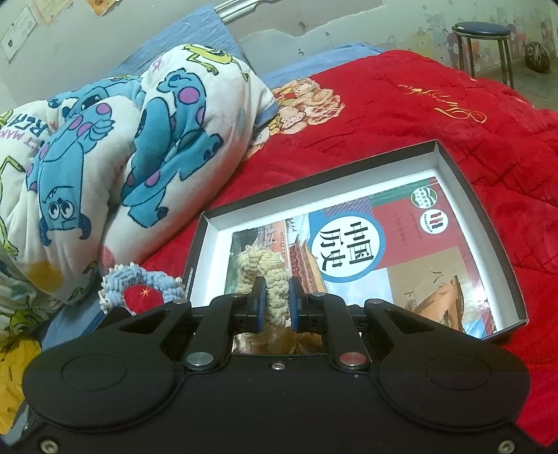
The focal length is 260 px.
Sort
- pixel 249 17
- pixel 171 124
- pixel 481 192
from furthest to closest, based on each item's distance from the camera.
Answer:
pixel 249 17 > pixel 171 124 > pixel 481 192

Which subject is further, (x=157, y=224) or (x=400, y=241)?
(x=157, y=224)

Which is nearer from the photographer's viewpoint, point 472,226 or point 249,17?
point 472,226

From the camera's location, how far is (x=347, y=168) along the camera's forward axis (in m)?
0.288

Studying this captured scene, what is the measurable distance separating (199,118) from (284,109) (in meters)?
0.254

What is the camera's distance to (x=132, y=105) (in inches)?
16.56

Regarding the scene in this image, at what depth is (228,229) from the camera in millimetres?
355

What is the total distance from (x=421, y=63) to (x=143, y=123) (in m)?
0.614

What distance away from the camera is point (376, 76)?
1.581 feet

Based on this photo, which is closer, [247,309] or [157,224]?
[247,309]

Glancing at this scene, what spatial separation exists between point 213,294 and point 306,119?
1.178 ft

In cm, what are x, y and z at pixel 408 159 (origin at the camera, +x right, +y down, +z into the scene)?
(15.0, -6.9, 26.6)

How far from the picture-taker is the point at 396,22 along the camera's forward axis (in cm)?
87.4

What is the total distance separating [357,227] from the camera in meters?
0.266

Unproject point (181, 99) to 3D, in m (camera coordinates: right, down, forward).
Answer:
(-0.150, -0.188, 0.357)

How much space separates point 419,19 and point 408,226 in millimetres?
1311

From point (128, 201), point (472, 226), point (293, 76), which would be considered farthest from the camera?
point (293, 76)

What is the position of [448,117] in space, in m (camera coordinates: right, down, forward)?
(0.249, -0.149, 0.298)

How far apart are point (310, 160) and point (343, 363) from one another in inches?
14.00

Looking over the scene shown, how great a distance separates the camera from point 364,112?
1.331 feet

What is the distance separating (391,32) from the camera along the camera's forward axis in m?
0.908

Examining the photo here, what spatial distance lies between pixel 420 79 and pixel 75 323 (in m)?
0.902

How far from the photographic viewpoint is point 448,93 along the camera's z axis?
0.344 m
